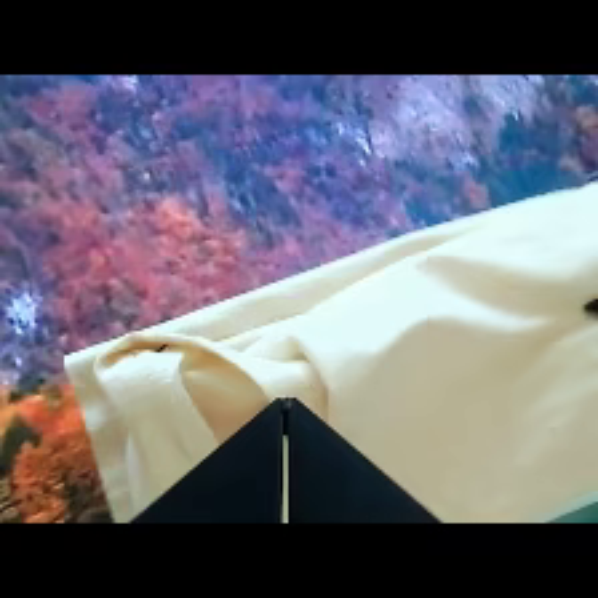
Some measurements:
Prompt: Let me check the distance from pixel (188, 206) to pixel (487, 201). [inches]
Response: 7.4

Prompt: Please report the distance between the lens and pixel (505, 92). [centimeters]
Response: 41.0

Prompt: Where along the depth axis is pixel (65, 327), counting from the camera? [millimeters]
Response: 378

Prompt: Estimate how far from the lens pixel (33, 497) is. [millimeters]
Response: 370

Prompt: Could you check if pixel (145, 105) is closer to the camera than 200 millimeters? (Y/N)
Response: N

